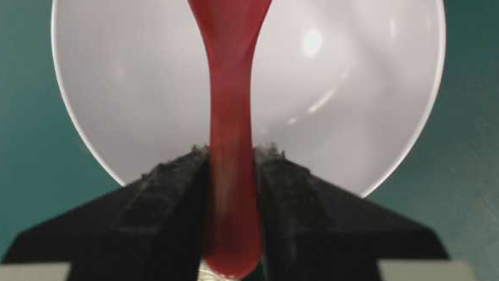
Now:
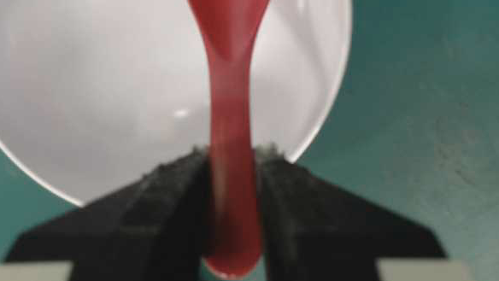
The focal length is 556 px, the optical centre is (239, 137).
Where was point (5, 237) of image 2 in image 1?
hidden
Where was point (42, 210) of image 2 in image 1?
hidden
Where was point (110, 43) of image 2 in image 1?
[190, 45]
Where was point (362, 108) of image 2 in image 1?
[437, 126]
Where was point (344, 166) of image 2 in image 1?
[413, 181]
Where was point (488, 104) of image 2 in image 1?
out of view
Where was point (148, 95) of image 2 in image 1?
hidden
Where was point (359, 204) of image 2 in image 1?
on the gripper
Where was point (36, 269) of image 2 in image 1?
on the gripper
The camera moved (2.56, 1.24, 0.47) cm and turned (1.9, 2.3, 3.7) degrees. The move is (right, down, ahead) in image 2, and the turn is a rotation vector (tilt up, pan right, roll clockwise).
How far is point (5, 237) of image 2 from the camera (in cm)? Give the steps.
Same point in image 1: hidden, so can't triangulate
Depth ~ 32.3 cm
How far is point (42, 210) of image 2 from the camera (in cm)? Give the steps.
Same point in image 1: hidden, so can't triangulate
Depth ~ 31.6 cm
